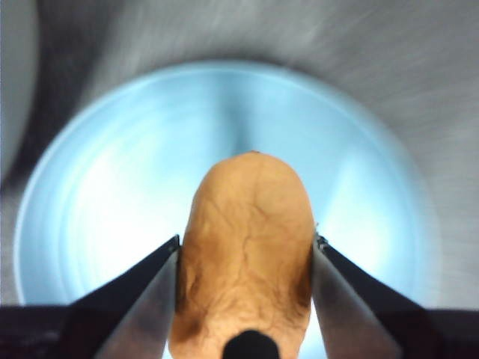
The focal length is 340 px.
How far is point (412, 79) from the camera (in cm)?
18.3
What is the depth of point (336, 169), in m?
0.179
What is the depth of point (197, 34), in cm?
17.0
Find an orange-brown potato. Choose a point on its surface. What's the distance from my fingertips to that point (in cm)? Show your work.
Where the fingertips would meet: at (245, 243), depth ≈ 13.4 cm
Orange-brown potato: at (245, 276), depth ≈ 10.0 cm
Forward = object depth - fingertip depth = 10.0 - 13.4 = -3.4 cm
Right of the fingertips ≈ 0.0 cm
Down from the fingertips ≈ 0.3 cm
Distance = √(forward² + right² + down²) = √((-3.4)² + 0.0² + 0.3²) = 3.4 cm
